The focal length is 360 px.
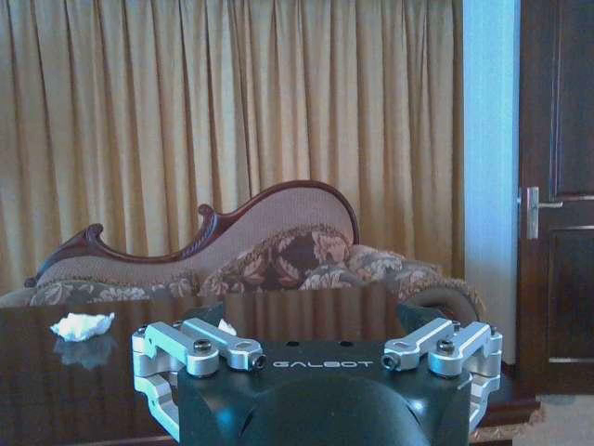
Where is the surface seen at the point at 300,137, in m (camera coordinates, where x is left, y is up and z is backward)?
(-0.051, 0.591, -2.475)

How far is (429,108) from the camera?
260.1 cm

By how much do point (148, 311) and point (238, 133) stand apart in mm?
1899

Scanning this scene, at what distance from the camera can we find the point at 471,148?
6.948 ft

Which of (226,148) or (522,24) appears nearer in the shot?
(522,24)

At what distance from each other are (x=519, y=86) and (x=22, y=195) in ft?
9.436

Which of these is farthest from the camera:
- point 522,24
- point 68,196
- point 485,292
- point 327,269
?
point 68,196

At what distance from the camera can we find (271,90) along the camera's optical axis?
8.023 feet

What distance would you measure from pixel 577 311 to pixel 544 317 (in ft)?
0.493

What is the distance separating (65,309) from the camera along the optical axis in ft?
2.232

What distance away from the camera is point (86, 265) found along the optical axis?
1797 mm

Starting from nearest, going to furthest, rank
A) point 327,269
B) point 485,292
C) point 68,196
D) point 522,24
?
point 327,269
point 522,24
point 485,292
point 68,196

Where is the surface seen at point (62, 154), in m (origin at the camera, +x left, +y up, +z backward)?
(1.465, 0.446, -2.295)

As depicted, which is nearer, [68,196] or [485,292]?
[485,292]

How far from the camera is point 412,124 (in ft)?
8.368

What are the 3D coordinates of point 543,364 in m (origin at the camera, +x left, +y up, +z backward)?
(-1.217, -0.680, -1.748)

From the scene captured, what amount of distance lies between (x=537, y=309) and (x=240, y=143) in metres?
1.911

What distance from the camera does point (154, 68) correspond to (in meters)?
2.316

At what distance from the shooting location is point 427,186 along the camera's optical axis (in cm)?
264.3

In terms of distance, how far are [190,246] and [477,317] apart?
137.0 cm

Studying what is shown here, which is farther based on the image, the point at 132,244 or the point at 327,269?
the point at 132,244

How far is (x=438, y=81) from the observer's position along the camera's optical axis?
2584mm

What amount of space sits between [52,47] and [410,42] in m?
2.343
